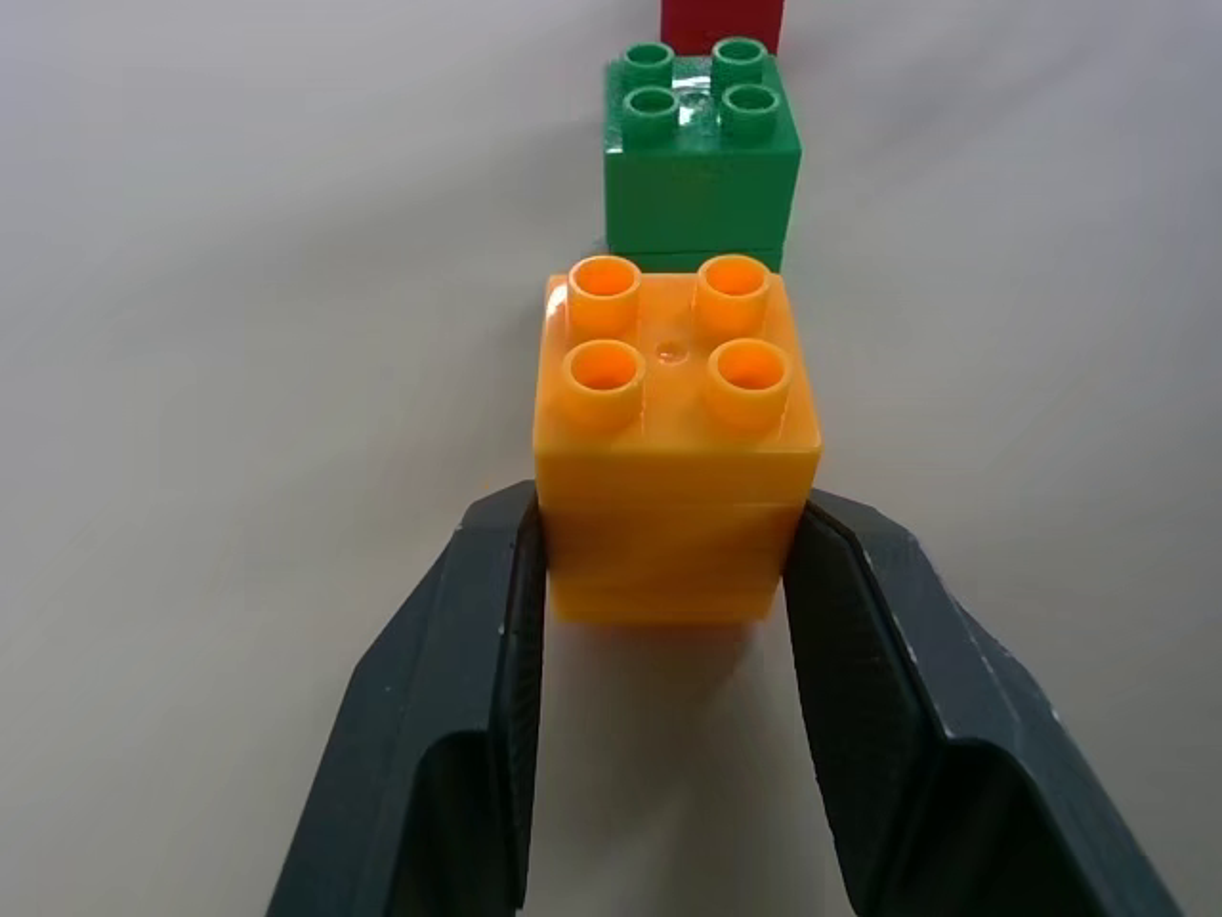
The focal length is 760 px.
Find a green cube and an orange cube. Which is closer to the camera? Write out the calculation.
Green cube: pixel (701, 148), depth ≈ 12.3 cm
Orange cube: pixel (676, 421), depth ≈ 8.4 cm
Depths: 8.4 < 12.3
Closer to the camera: orange cube
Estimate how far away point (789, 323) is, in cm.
9.3
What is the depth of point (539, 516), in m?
0.093
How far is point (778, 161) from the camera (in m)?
0.123
